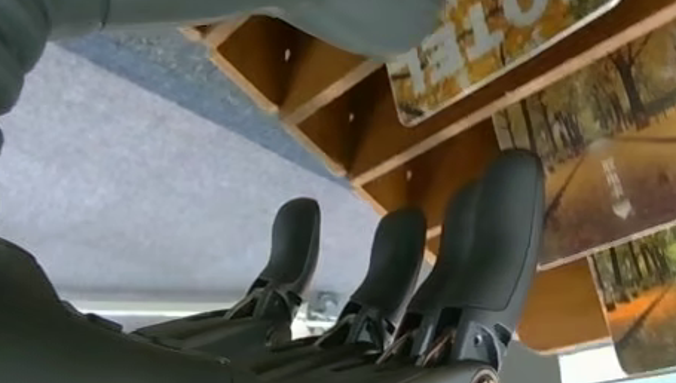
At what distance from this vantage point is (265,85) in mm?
162

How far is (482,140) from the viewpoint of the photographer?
0.559 feet

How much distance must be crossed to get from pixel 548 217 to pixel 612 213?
0.051 ft

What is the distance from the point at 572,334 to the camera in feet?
0.579

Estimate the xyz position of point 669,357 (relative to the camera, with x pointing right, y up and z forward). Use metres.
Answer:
(0.086, -0.043, 0.153)

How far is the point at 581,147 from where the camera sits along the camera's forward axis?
13.9 centimetres

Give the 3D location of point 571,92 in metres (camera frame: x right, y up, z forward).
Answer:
(0.053, 0.023, 0.142)

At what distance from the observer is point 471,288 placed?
0.130 m

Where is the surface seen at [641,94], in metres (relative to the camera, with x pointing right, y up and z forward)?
(0.064, 0.021, 0.130)

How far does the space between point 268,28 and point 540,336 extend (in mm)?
115

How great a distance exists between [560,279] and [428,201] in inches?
1.88

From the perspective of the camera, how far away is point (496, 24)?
115 mm

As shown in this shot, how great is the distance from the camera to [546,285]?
186mm

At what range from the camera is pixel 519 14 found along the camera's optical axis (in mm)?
111

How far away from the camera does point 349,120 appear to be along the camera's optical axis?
0.173 meters

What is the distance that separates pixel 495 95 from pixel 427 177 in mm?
46
